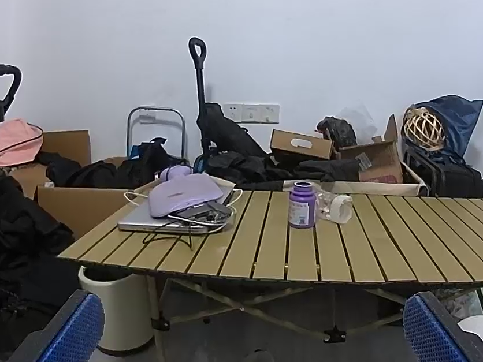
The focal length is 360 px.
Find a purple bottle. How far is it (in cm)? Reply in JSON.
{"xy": [301, 215], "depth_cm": 80.1}
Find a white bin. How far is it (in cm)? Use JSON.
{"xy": [125, 295], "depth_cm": 94.7}
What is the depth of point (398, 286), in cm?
57.0
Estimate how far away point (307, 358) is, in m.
1.03
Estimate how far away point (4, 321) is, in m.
0.77
